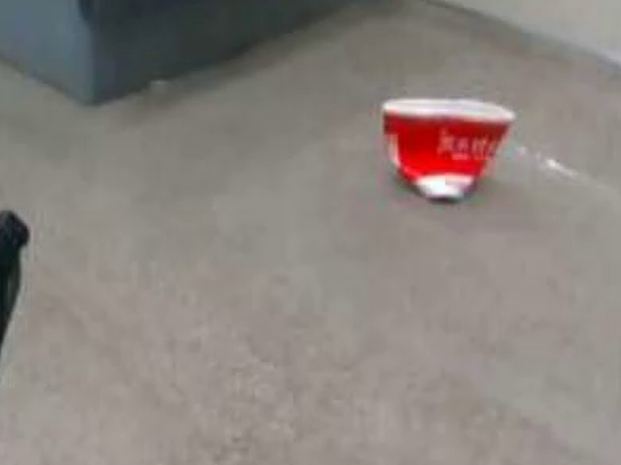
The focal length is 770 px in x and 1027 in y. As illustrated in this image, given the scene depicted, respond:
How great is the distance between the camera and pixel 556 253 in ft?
2.785

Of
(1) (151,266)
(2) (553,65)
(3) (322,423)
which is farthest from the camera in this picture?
(2) (553,65)

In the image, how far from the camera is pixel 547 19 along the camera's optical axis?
1434 mm

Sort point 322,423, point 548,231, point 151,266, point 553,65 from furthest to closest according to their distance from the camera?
point 553,65
point 548,231
point 151,266
point 322,423

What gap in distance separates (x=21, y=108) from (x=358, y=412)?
2.108 feet

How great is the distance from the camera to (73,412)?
603 millimetres

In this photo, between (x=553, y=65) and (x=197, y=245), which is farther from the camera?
(x=553, y=65)

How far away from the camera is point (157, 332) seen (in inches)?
27.35

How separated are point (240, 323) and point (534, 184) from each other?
451mm

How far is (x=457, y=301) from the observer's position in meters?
0.764

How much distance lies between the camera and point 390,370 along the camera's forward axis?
67.1 cm

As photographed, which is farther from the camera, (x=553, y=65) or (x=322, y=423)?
(x=553, y=65)

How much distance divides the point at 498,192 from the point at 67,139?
541 millimetres

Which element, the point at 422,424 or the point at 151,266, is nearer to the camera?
the point at 422,424

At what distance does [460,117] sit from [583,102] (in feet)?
1.287

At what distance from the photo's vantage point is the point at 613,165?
3.406ft

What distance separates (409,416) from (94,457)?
0.248 meters

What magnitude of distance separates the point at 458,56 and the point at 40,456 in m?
0.954

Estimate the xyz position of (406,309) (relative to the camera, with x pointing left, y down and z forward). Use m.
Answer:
(-0.094, 0.057, 0.750)

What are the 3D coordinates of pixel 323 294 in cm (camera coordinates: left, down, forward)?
(-1.5, 4.7, 76.2)

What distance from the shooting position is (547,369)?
68.6 centimetres

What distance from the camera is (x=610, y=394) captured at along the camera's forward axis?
0.662 m

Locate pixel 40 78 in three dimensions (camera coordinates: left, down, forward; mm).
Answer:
(383, -164, 1105)
